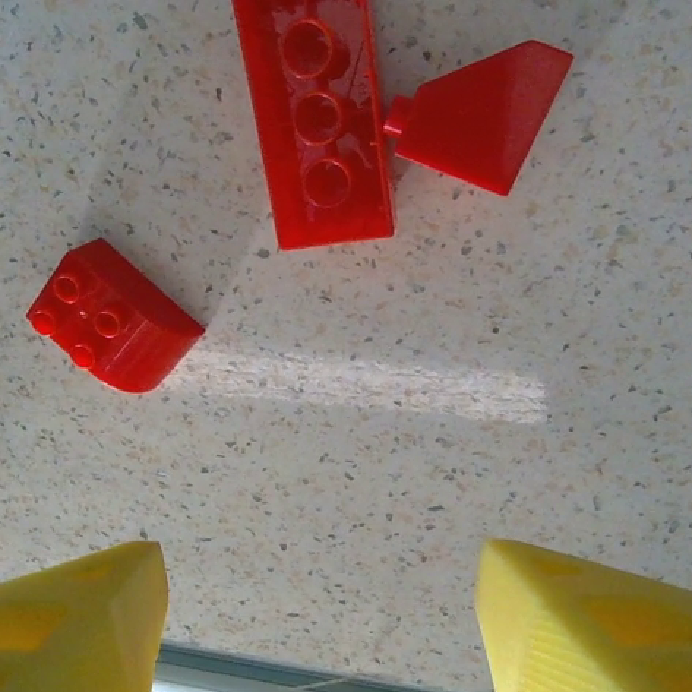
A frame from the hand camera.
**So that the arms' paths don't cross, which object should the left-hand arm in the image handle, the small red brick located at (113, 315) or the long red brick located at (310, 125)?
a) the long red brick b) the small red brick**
b)

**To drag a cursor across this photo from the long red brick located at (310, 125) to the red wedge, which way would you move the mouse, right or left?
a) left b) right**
b)

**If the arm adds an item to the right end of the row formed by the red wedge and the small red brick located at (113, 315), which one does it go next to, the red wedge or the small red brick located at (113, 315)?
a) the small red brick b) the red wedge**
b)

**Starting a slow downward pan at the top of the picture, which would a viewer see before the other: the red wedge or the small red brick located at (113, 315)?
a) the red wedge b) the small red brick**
a)

